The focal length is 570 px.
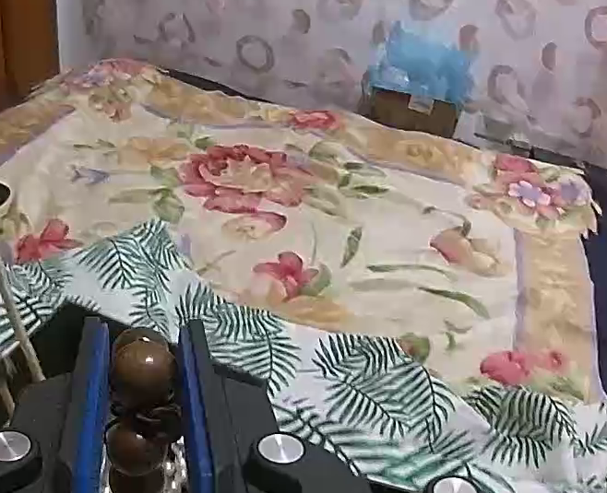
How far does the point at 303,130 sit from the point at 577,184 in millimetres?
689

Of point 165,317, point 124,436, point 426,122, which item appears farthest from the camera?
point 426,122

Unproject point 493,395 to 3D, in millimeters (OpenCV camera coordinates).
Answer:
(244, 183, 663)

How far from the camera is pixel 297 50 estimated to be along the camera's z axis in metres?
2.019

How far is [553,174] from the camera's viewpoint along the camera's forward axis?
1299mm

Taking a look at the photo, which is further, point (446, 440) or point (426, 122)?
point (426, 122)

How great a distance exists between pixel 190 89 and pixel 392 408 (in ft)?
3.438

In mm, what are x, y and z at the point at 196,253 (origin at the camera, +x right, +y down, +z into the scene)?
(-172, 12, 901)

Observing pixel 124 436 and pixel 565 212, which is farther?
pixel 565 212

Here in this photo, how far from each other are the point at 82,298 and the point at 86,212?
0.318 m

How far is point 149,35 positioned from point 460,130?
126.8 centimetres

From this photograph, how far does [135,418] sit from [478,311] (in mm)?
836

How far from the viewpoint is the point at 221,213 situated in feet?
3.335

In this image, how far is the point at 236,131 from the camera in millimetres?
1296

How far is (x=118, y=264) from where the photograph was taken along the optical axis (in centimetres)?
71.3

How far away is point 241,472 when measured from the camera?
0.081m

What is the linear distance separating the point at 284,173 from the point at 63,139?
0.471 metres

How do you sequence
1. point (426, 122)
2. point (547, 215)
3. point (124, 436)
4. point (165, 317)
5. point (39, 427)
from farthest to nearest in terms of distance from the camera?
1. point (426, 122)
2. point (547, 215)
3. point (165, 317)
4. point (124, 436)
5. point (39, 427)

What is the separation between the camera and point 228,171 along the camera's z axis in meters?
1.145

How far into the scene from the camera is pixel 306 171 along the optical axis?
1.184 meters

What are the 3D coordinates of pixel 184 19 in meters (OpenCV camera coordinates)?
(-0.435, -0.880, 2.046)

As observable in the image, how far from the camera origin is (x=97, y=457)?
8.0 centimetres

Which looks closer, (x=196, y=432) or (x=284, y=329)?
(x=196, y=432)
